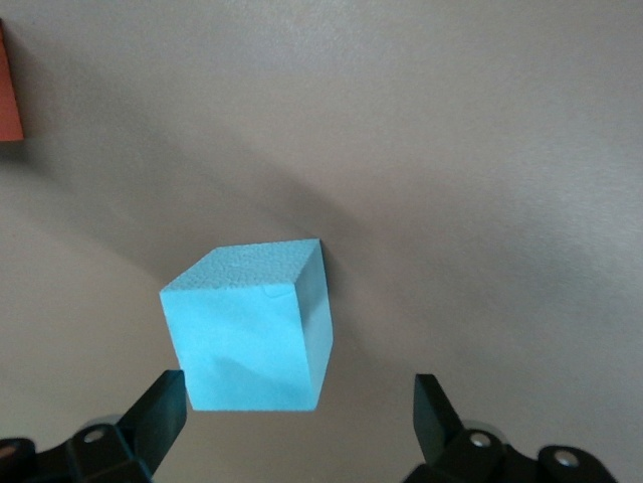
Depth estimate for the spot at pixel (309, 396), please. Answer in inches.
6.6
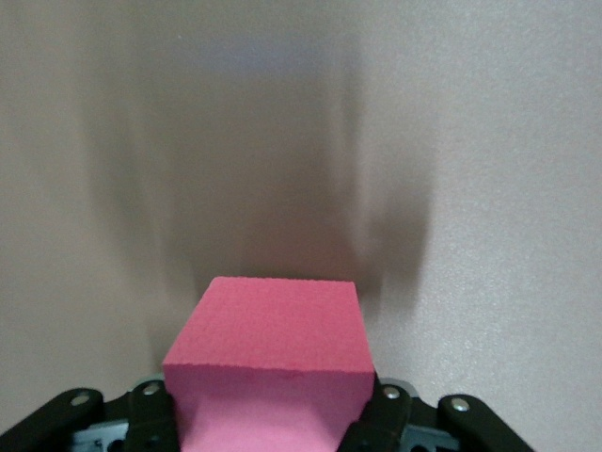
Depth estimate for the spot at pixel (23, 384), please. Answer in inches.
8.1
